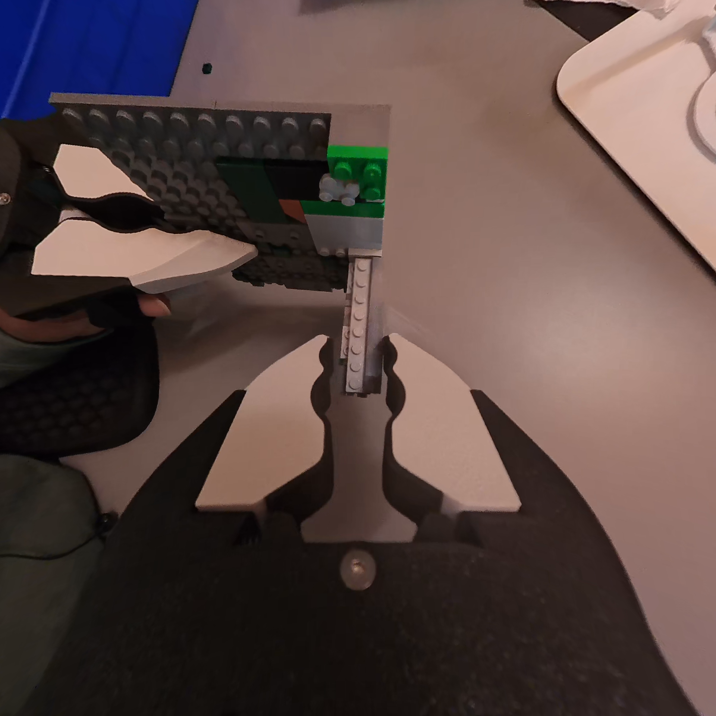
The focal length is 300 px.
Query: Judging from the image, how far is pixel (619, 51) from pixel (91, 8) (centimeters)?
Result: About 39.0 cm, straight-line.
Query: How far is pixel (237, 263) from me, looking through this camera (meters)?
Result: Around 0.146 m.
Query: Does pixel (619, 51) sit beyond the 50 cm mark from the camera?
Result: no
